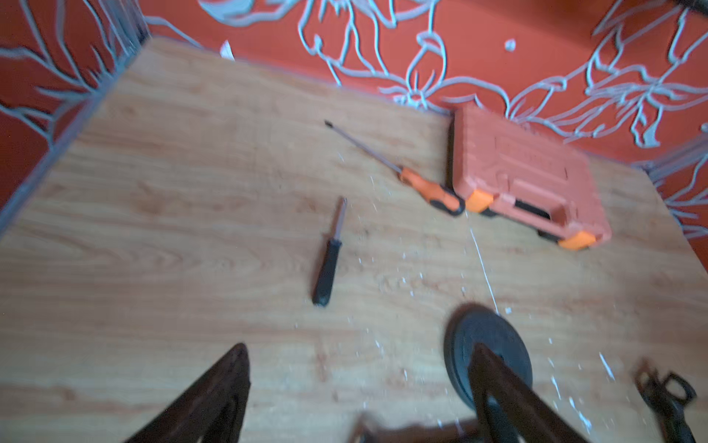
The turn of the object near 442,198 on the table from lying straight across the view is 35°.
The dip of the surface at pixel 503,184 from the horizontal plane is 4°.
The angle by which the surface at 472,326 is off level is 8°.
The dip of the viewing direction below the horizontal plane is 60°.
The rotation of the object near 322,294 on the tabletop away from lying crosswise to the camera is 79°.
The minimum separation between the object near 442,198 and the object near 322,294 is 9cm.
